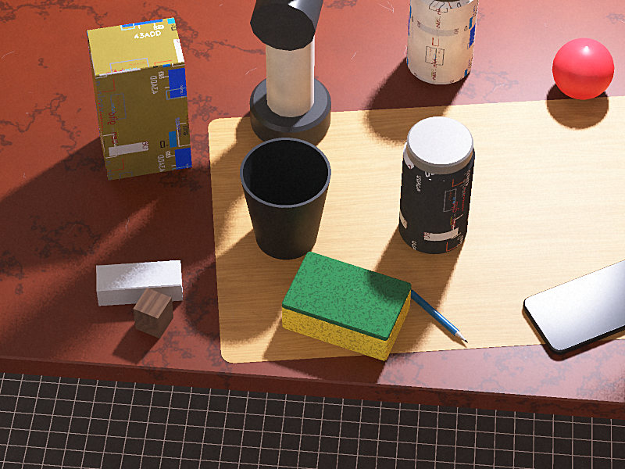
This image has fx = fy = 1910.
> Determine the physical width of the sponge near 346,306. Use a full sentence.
Measured across, the sponge near 346,306 comes to 0.08 m.
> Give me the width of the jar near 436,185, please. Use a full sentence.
To fit around the jar near 436,185, the fingers should spread 0.07 m.
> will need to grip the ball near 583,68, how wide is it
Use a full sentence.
The ball near 583,68 is approximately 0.07 m in width.
